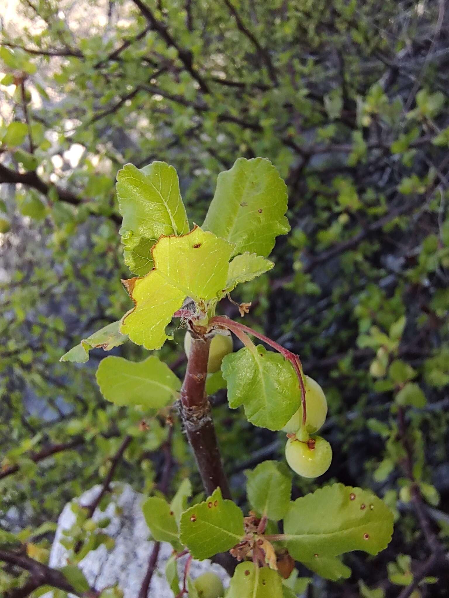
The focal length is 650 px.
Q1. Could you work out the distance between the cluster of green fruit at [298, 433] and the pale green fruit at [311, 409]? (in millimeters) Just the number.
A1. 8

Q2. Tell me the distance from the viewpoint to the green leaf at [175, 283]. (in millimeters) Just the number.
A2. 147

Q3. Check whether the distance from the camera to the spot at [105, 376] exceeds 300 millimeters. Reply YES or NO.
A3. NO.

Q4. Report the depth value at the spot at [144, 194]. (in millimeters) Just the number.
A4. 157

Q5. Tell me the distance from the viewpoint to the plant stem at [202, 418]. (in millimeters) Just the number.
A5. 175

